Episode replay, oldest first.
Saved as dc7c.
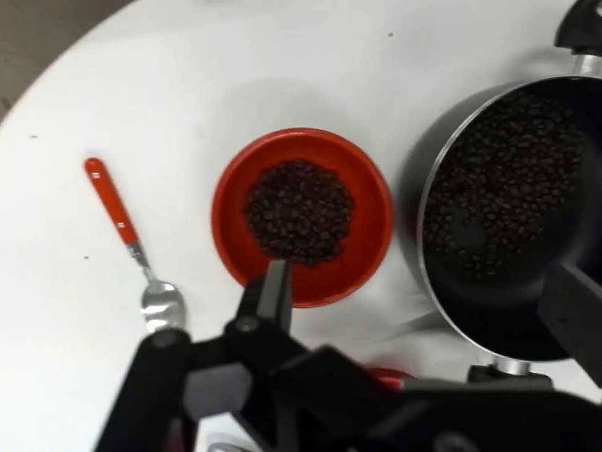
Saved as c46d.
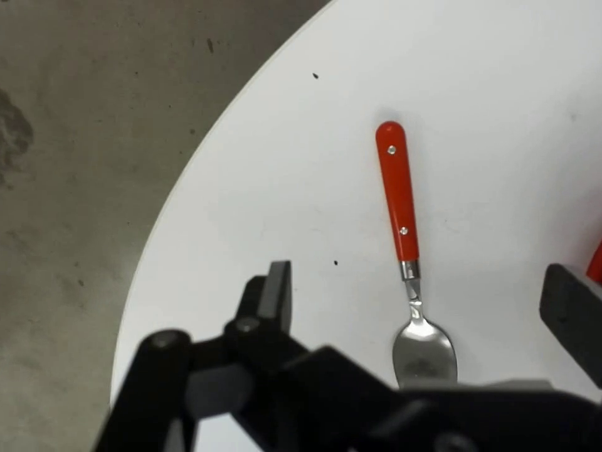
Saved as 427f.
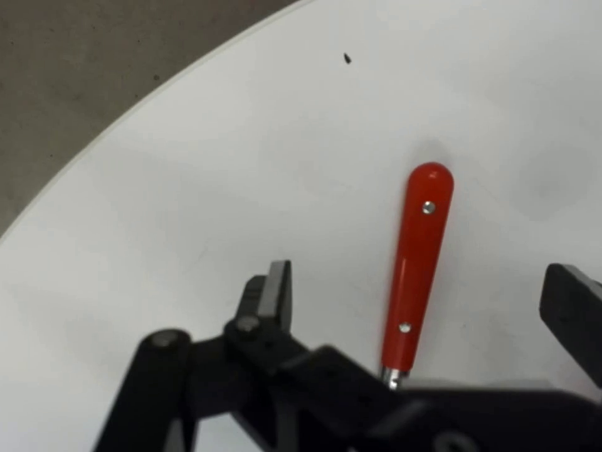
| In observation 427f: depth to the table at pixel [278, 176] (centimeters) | 19.4 |
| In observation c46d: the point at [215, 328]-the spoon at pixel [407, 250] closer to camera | spoon at pixel [407, 250] |
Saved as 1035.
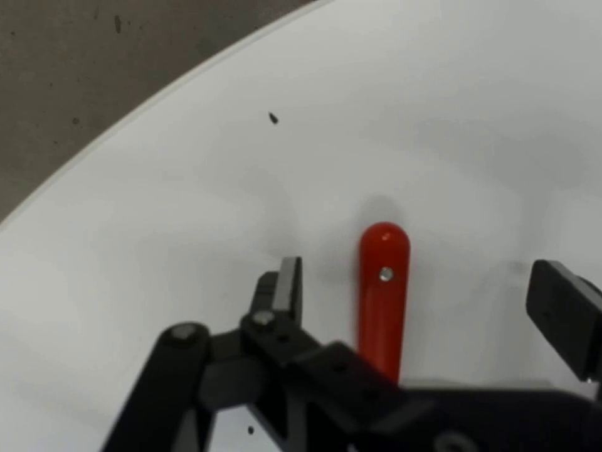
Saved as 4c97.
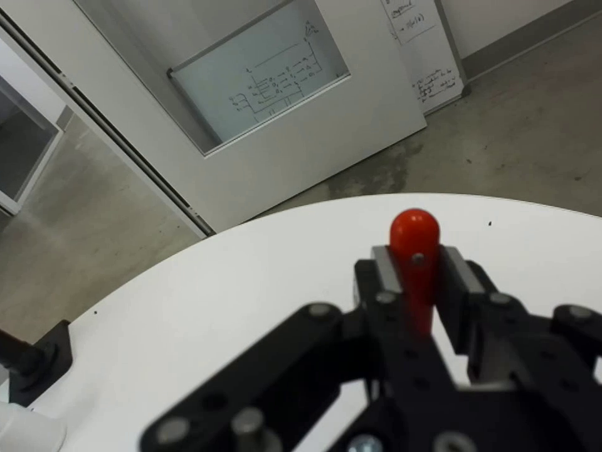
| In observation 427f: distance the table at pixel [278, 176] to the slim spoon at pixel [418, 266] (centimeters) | 6.9 |
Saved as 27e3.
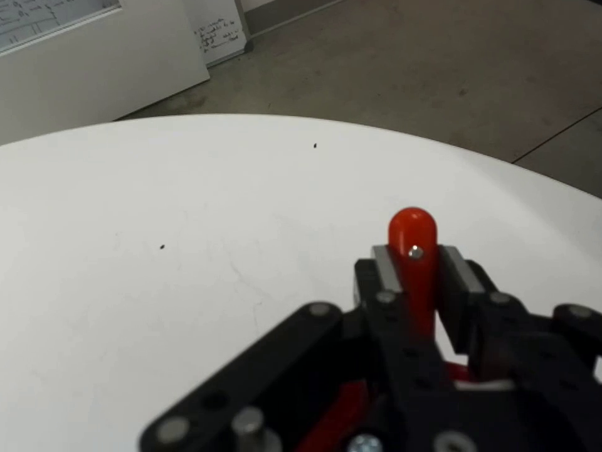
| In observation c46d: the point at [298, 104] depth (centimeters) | 28.9 |
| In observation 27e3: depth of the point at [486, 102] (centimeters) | 139.8 |
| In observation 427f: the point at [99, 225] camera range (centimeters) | 21.4 |
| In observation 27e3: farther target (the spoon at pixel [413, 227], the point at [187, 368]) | point at [187, 368] |
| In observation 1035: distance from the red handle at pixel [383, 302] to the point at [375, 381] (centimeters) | 7.3 |
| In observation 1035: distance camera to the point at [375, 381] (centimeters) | 8.9 |
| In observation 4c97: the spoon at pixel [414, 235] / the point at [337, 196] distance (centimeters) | 155.1 |
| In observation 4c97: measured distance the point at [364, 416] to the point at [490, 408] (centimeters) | 2.5 |
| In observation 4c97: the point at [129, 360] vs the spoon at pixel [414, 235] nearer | spoon at pixel [414, 235] |
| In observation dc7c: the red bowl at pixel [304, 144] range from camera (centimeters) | 41.3 |
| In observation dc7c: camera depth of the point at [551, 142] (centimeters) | 45.6 |
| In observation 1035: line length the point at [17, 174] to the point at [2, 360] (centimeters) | 87.8 |
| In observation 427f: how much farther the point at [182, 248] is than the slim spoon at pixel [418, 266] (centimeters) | 3.0 |
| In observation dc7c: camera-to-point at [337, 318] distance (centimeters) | 48.7 |
